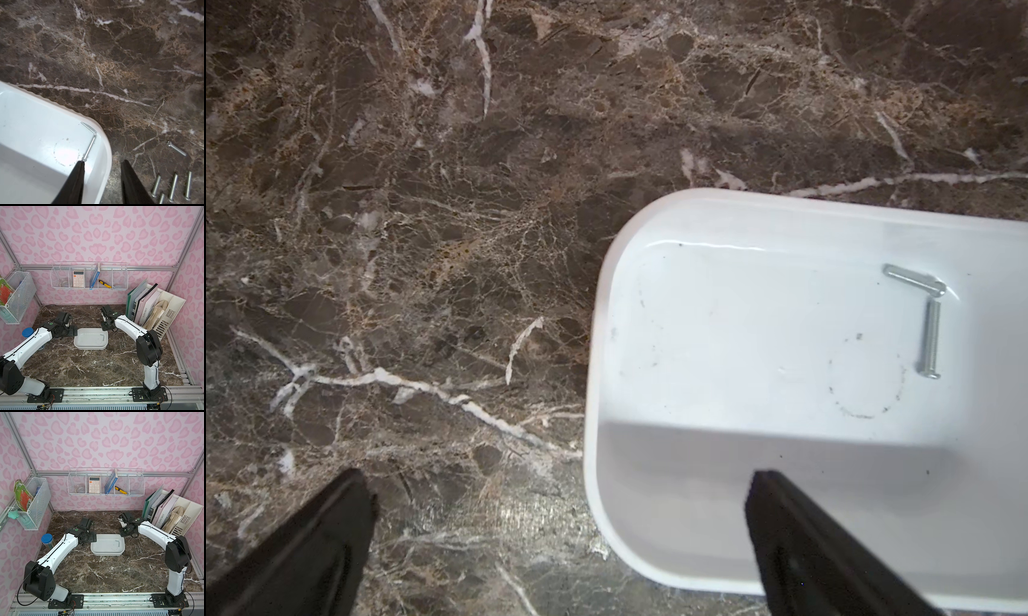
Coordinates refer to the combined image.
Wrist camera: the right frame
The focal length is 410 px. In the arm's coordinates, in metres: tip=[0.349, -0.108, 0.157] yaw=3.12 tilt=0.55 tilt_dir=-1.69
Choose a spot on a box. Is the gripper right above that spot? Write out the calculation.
Box: at (768, 335)
Where the gripper would land: (546, 374)
Error right in the image ≈ 0.132 m
Error up in the image ≈ 0.021 m
Image right, in the arm's axes = (cos(yaw), sin(yaw)) = (cos(3.12), sin(3.12)) = (-1.000, 0.022)
Image up, in the arm's axes = (-sin(yaw), cos(yaw)) = (-0.022, -1.000)
Move = error right · image right + error up · image up = 0.132 · (-1.000, 0.022) + 0.021 · (-0.022, -1.000) = (-0.132, -0.018) m
New position = tip + move = (0.349, -0.108) + (-0.132, -0.018) = (0.217, -0.126) m
Length of the move = √((-0.132)² + (-0.018)²) = 0.133 m
Lined up (within 0.02 m)? 0.133 ≥ 0.02, so no
